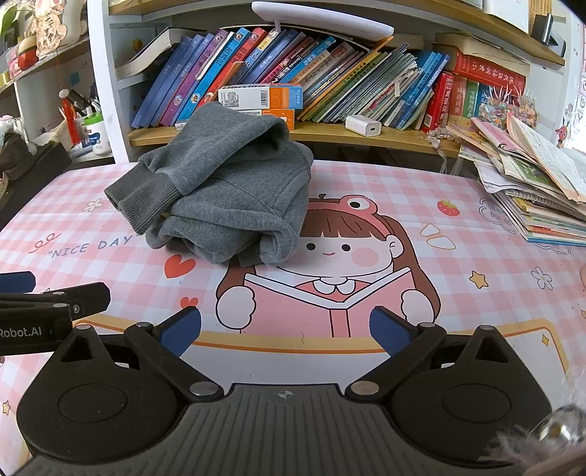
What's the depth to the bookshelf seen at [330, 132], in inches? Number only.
17.8
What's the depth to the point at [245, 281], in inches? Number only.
9.8
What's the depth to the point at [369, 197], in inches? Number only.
14.3
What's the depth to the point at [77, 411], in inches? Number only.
1.5
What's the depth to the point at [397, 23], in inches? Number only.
15.7
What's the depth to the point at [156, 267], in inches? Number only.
10.3
